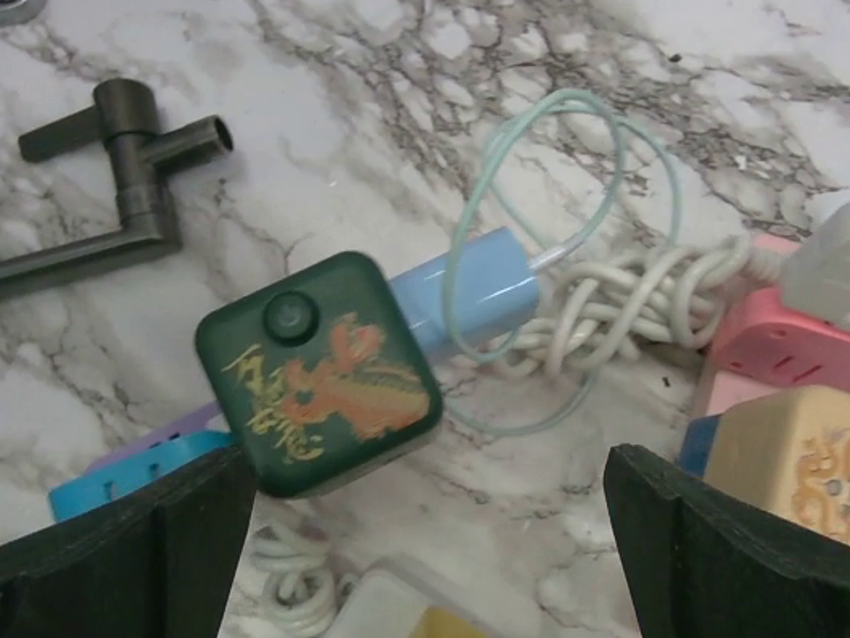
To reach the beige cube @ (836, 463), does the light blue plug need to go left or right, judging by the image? right
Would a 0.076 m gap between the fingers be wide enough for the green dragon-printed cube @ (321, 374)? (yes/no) yes
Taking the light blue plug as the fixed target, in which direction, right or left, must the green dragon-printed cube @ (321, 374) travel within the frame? right
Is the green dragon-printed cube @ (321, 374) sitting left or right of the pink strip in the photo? left
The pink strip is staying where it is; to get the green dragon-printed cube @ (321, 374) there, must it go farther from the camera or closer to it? farther
